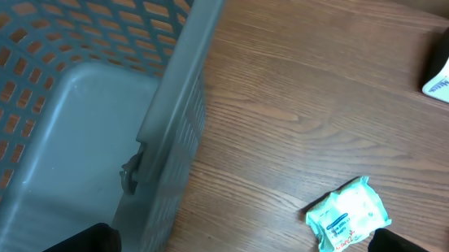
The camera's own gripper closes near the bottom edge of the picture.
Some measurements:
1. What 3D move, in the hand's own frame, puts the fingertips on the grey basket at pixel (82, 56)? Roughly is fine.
Left 234 mm, up 23 mm, forward 334 mm.
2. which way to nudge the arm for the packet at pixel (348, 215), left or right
Right.
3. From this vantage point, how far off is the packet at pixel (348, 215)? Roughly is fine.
About 367 mm.
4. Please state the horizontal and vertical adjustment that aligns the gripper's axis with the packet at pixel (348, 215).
Right 149 mm, down 174 mm.
